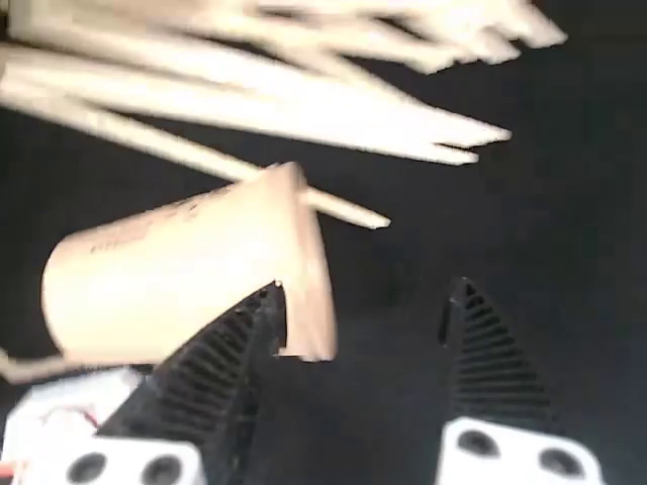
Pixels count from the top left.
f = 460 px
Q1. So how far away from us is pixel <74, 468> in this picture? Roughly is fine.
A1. 7 cm

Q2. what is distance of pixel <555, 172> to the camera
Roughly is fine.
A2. 22 cm

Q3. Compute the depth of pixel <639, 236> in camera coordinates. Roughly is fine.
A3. 23 cm

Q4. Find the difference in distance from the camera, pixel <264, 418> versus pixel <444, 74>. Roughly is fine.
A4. 4 cm

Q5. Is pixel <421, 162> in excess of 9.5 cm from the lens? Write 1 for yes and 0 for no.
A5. 1

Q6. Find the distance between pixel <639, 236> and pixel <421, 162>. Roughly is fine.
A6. 12 cm

